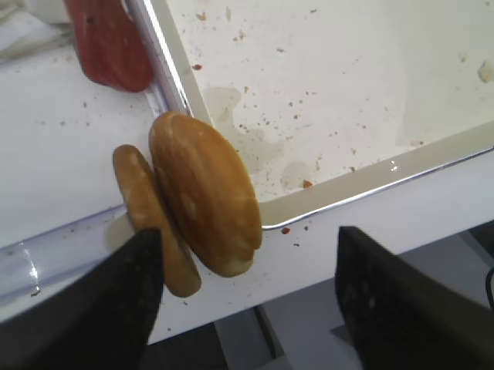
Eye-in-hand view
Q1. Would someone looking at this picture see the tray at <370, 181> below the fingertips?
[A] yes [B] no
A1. B

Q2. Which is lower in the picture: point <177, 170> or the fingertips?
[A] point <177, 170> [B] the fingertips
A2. B

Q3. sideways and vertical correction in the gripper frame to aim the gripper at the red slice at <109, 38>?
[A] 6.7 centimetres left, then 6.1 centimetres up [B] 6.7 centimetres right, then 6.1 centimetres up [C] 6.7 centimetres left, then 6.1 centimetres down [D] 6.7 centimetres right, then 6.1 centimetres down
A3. A

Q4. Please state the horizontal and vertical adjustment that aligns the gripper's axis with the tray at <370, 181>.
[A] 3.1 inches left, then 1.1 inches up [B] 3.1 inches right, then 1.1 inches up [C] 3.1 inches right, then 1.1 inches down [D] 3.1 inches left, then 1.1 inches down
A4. C

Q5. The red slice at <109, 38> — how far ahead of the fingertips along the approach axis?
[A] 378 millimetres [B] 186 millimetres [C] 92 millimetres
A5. C

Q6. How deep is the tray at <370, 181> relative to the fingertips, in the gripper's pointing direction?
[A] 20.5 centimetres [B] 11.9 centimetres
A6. B

